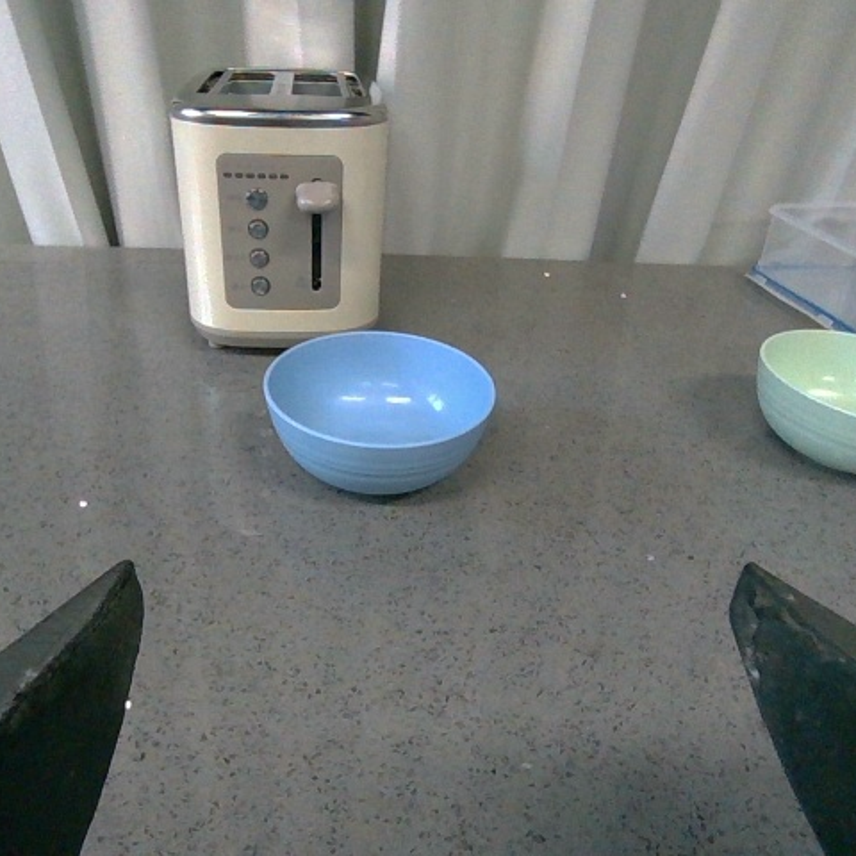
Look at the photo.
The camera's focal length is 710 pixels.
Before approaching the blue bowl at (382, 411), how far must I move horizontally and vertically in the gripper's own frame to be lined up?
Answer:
Move the gripper 0.3 cm right and 15.4 cm down.
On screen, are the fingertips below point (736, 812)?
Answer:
No.
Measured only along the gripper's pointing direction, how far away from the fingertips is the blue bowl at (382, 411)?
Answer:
Around 34.6 cm to go.
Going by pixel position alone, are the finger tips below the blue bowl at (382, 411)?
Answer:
Yes.
